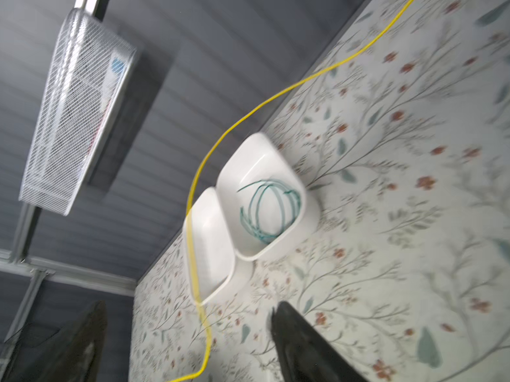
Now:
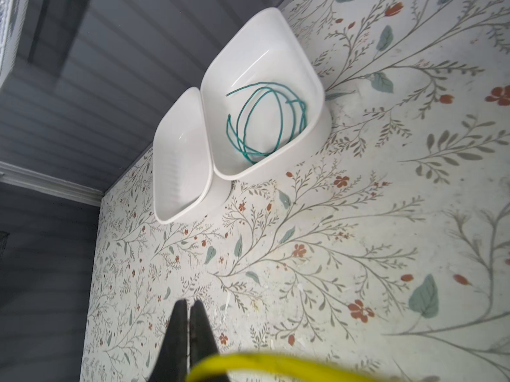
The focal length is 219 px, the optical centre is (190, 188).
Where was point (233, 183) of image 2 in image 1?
[254, 262]
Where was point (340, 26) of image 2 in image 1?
[309, 138]
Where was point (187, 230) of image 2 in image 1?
[221, 311]
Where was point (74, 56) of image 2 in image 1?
[121, 176]
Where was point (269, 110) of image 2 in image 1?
[272, 201]
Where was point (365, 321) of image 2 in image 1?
[390, 380]
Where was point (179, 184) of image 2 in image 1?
[208, 267]
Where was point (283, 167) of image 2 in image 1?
[292, 245]
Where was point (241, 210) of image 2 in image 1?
[265, 286]
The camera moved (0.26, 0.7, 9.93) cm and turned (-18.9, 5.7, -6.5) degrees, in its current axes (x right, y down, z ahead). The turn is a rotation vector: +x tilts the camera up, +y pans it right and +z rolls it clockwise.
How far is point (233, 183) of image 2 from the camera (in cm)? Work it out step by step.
Same point in image 1: (254, 262)
Lens distortion: small
Corrected for the turn = (254, 262) rotated by (18.9, -5.7, 6.5) degrees = (224, 191)
Disparity in x = 224 - 233 = -9 px, too small to triangulate
Estimated depth: about 38.0 cm
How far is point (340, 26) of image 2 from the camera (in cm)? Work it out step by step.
Same point in image 1: (309, 138)
Lens distortion: small, but non-square pixels can throw off triangulation
Estimated depth: about 30.5 cm
